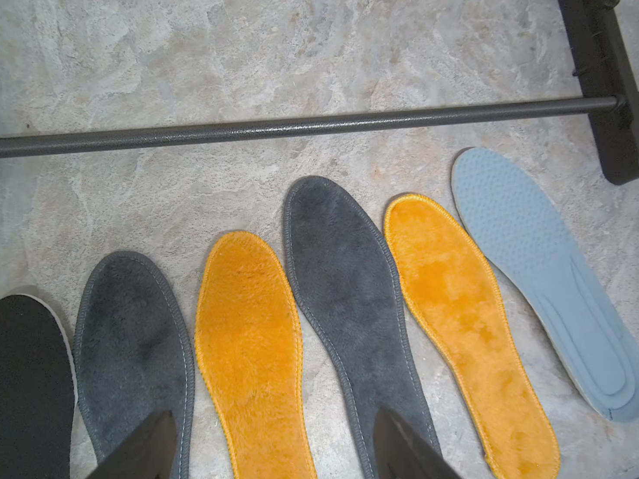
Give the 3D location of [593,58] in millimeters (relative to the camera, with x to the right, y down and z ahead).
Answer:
(253, -159, 328)

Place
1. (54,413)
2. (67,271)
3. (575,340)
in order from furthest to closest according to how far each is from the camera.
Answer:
(575,340)
(67,271)
(54,413)

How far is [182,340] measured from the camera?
19.7cm

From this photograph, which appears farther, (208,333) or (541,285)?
(541,285)

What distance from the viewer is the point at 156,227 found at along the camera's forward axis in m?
0.211

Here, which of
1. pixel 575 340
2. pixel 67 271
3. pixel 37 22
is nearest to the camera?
pixel 67 271

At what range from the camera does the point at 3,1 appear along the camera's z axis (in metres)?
0.213

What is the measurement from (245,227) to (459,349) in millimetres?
197

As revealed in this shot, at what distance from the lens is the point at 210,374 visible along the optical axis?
198 millimetres

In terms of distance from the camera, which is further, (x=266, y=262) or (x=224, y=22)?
(x=224, y=22)

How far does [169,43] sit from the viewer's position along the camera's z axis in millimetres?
242

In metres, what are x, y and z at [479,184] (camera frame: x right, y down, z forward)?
(0.139, -0.045, 0.288)

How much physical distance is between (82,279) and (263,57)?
0.751 feet

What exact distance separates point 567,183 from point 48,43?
472 mm

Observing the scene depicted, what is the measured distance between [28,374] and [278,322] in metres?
0.174

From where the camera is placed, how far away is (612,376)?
0.283m

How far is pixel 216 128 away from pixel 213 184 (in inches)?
1.71

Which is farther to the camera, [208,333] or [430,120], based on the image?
[430,120]

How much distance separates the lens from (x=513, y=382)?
0.258 meters

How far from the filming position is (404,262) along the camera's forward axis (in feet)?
0.837

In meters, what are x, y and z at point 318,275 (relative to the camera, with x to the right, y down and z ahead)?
(-0.003, 0.028, 0.234)

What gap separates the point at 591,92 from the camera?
0.330 metres

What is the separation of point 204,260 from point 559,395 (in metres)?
0.314
